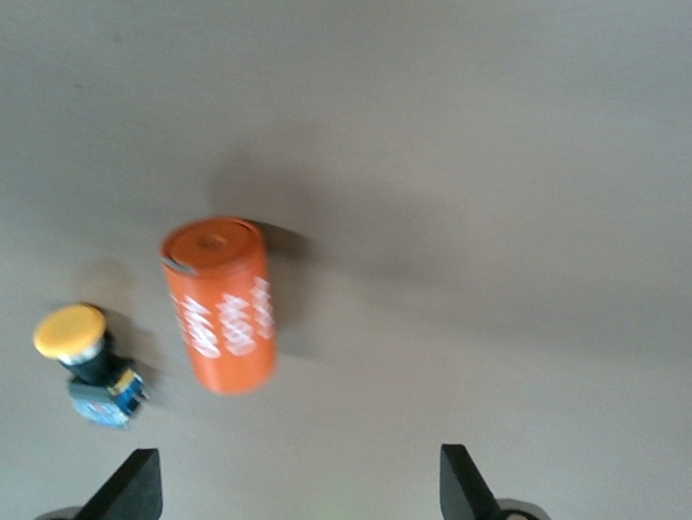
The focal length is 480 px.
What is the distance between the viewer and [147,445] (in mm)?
371

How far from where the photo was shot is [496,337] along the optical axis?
0.778 feet

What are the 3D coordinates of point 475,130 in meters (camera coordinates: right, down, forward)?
(0.049, -0.049, 0.182)

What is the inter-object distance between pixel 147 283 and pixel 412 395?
16.4 centimetres

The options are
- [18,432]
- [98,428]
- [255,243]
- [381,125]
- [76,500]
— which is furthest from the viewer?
[76,500]

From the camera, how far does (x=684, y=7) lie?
14.9cm

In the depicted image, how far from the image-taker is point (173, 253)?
0.205m

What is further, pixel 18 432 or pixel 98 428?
pixel 18 432

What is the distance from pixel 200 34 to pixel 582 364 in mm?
228

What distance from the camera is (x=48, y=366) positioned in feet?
1.095

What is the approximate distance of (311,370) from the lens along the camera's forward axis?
10.99 inches

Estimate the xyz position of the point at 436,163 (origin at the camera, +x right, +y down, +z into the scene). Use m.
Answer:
(0.036, -0.038, 0.193)

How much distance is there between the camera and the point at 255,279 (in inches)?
8.31

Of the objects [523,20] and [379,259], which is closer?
[523,20]

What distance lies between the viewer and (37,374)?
34.3 cm

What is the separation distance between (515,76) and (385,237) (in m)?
0.083

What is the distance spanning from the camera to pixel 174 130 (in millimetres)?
207

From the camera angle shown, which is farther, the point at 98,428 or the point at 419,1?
the point at 98,428

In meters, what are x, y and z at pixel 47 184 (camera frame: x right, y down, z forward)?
(-0.152, -0.038, 0.238)

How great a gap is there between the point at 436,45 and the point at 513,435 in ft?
0.716

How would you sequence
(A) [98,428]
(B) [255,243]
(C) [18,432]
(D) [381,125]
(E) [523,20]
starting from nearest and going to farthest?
(E) [523,20] < (D) [381,125] < (B) [255,243] < (A) [98,428] < (C) [18,432]

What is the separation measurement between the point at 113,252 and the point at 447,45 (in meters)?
0.198

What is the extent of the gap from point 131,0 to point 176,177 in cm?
7.2
